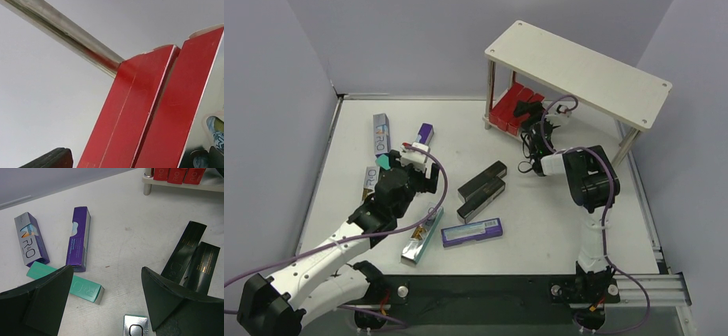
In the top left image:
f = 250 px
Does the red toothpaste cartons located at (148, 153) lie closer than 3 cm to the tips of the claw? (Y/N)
Y
